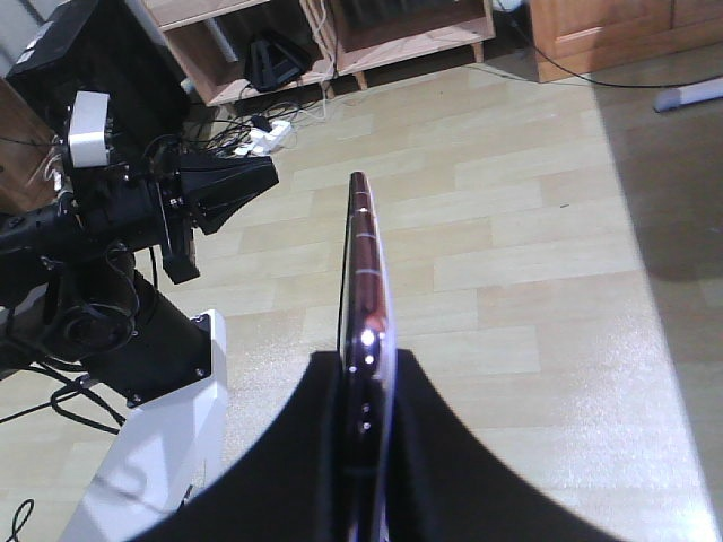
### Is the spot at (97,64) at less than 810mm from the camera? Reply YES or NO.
NO.

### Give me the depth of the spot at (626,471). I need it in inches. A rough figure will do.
42in.

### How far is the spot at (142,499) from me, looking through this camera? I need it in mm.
454mm.

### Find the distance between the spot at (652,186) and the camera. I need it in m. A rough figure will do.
1.46m.

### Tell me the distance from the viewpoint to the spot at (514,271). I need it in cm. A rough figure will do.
144cm.

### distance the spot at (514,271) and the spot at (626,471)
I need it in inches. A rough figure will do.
21in.

